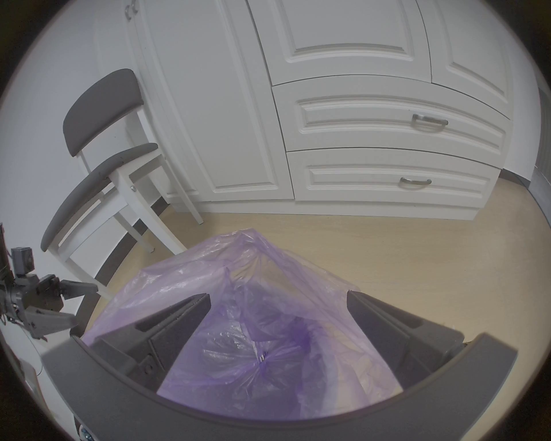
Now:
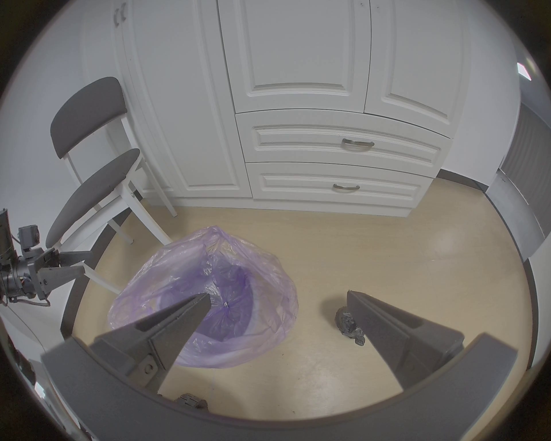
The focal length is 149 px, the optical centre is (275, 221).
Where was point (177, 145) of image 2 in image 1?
[201, 137]
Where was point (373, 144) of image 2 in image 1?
[446, 122]
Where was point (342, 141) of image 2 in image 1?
[412, 118]
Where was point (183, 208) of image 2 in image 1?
[211, 214]
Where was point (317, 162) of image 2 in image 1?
[382, 148]
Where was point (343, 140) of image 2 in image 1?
[414, 116]
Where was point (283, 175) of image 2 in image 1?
[335, 167]
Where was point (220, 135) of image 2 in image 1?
[252, 117]
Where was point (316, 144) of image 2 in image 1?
[381, 121]
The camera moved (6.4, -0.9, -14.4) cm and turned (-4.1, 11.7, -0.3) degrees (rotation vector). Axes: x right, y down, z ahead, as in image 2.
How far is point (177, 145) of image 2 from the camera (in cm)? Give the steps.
In image 1: (201, 137)
Lens distortion: too large to triangulate
Depth by eye ≈ 50.3 cm
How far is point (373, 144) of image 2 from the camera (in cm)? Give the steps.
In image 1: (446, 122)
Lens distortion: too large to triangulate
Depth by eye ≈ 39.4 cm
